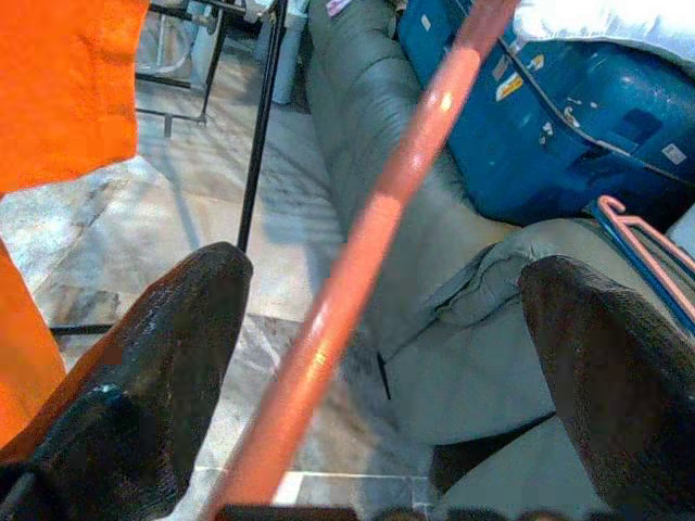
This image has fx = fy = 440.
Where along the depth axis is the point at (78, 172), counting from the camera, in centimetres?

about 23.0 cm

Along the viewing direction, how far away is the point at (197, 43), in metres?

about 1.176 m

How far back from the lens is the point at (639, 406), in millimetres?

about 64 mm

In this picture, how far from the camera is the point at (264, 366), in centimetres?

about 85.0 cm

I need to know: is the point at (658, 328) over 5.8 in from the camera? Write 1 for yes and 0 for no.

0

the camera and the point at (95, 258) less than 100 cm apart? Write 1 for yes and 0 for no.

1

